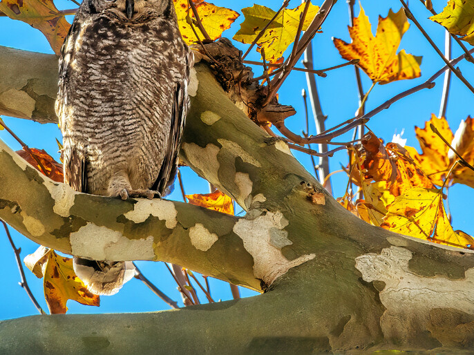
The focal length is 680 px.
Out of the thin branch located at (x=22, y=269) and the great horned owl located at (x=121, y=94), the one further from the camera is the thin branch.
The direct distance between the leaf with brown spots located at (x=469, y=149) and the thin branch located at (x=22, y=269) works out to 0.76 m.
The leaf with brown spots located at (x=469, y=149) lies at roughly 1.04 m from the camera.
